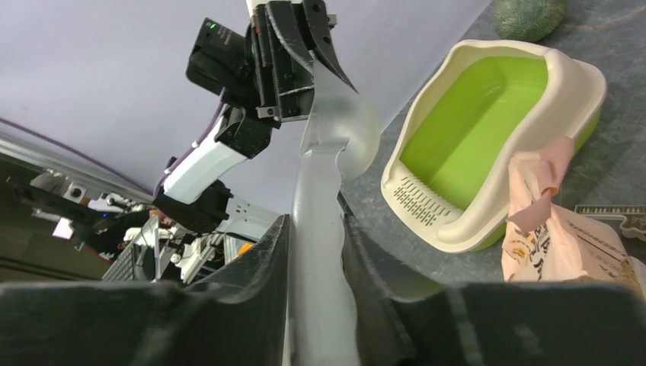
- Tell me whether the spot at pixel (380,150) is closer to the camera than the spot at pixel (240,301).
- no
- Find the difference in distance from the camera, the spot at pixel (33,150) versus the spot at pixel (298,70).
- about 0.441 metres
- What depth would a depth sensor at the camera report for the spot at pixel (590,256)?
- about 0.252 metres
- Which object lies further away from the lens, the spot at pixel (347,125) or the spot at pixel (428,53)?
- the spot at pixel (428,53)
